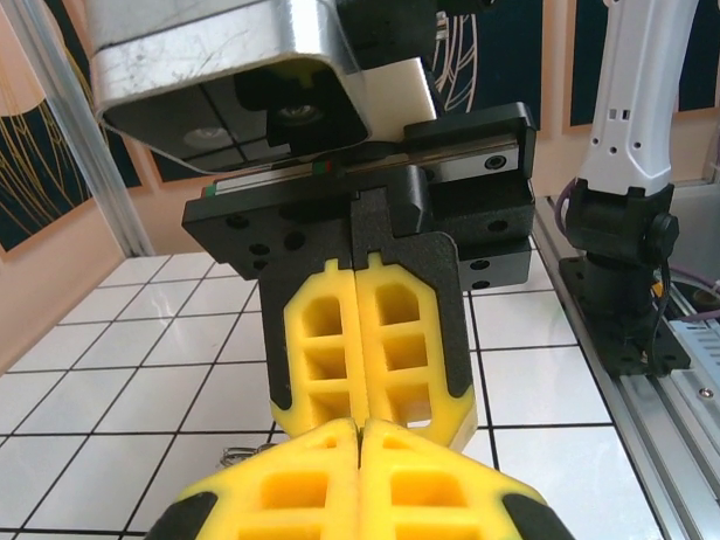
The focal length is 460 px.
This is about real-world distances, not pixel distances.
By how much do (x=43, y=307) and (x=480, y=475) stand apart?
81.1 centimetres

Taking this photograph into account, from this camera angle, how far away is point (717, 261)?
1.790ft

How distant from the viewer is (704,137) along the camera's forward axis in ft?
2.296

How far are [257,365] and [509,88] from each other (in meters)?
0.537

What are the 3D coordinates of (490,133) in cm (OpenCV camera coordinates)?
(3.6, -3.8, 12.9)

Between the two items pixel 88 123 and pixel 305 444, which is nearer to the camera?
pixel 305 444

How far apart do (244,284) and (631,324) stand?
496 millimetres

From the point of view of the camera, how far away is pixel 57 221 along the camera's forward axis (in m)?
0.746

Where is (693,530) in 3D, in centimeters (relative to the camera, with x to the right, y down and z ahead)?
(22.0, 17.1, 30.4)

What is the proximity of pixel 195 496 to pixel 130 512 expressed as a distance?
402 mm

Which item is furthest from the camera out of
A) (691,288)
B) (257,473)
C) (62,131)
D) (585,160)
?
(62,131)

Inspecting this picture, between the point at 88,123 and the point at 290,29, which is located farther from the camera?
the point at 88,123

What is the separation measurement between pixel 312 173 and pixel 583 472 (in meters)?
0.336

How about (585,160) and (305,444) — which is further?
(585,160)

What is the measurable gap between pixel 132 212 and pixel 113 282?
0.169 meters

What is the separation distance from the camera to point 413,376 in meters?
0.111

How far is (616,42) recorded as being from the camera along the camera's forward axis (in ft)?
1.205

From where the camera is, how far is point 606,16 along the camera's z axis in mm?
632

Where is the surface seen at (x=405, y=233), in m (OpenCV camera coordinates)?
(0.011, -0.009, 0.118)

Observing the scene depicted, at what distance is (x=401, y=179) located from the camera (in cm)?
12.4

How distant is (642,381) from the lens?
41.4 centimetres

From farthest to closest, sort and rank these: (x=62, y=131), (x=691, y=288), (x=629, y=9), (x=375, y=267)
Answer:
(x=62, y=131), (x=691, y=288), (x=629, y=9), (x=375, y=267)

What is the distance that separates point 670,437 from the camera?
0.363m
